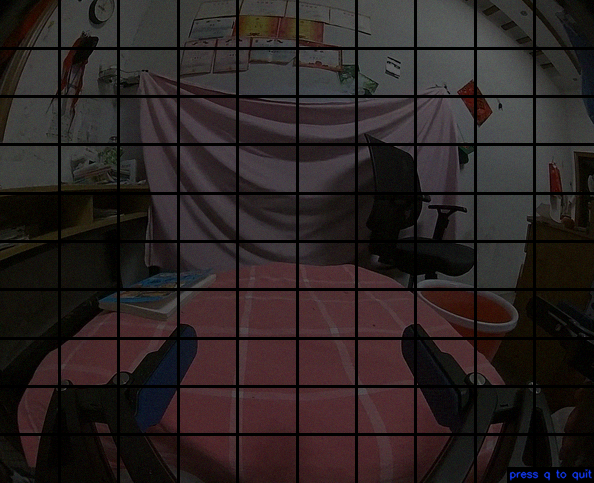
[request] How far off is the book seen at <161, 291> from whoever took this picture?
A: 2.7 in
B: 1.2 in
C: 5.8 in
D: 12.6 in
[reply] D
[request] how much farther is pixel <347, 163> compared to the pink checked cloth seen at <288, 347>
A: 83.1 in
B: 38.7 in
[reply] B
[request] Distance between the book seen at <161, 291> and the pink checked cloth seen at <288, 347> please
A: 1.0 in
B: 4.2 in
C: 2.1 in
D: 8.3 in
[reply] D
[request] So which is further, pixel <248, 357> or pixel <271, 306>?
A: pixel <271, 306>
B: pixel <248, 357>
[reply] A
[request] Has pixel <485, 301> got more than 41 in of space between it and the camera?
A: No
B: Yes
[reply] A
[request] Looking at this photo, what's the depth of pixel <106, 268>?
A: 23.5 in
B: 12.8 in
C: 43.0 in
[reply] C
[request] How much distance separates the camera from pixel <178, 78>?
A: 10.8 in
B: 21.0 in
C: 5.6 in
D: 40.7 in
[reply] D
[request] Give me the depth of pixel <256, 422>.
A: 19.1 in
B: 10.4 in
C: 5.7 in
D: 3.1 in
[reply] C
